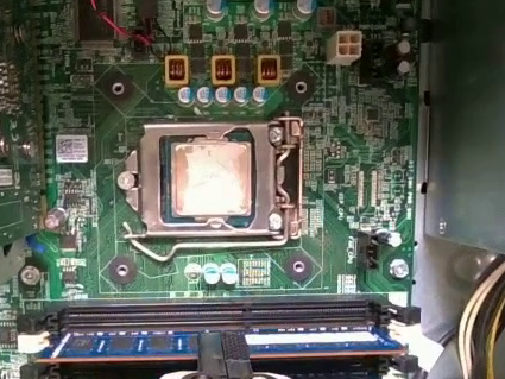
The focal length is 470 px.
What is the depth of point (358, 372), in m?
0.189
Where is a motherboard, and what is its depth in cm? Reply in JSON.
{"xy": [96, 119], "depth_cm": 19.3}
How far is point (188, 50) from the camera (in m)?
0.190
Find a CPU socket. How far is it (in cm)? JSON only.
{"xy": [208, 181], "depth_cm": 19.2}
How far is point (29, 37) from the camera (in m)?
0.175
